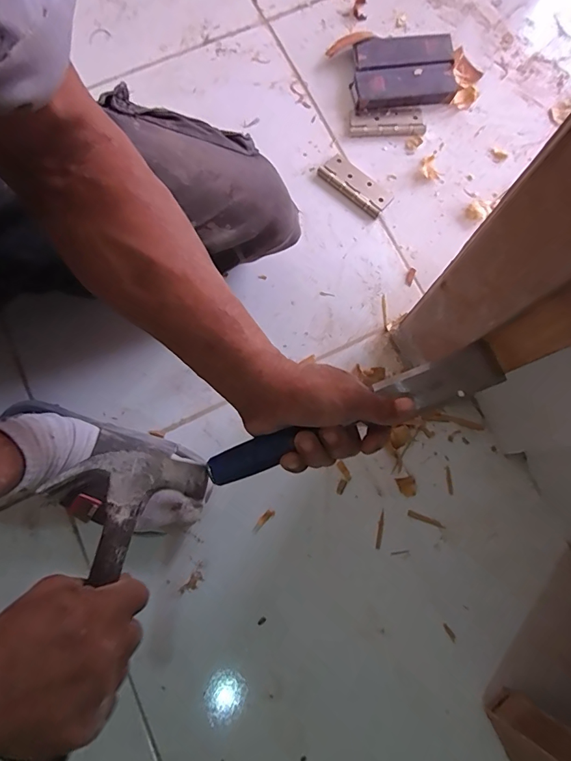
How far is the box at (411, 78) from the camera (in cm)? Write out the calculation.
Edges: (352, 84), (457, 84)
Actual span ≈ 14.7 cm
Apparent span = 457 - 352 = 105 px
Focal length ≈ 420 px
Depth = focal length × actual span / apparent span = 420 × 14.7 / 105 = 58.8 cm
